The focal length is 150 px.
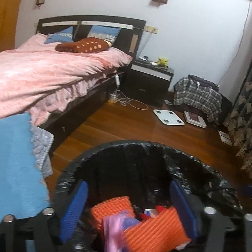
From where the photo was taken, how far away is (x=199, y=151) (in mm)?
1235

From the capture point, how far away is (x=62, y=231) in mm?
59

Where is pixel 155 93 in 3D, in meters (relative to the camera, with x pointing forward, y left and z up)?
(1.689, -0.345, 0.387)

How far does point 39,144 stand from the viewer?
40.9 centimetres

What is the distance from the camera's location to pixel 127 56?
5.815ft

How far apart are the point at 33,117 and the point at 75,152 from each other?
391mm

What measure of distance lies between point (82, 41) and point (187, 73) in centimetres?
135.7

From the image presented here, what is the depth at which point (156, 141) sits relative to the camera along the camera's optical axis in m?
1.22

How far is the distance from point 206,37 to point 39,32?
8.764ft

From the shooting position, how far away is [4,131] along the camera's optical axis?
278 millimetres

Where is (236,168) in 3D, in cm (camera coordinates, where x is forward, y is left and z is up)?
(113.6, -110.2, -39.4)

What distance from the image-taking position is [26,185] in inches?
7.70

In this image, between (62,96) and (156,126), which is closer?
(62,96)

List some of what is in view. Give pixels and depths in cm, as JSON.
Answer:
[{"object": "pink mask", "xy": [115, 239], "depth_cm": 19.1}, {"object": "bed", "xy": [19, 79], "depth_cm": 55.2}]

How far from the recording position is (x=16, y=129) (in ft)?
0.96

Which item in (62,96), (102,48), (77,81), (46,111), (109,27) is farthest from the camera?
(109,27)

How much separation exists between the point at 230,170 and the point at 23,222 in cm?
151.2

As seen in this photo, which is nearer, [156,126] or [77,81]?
[77,81]
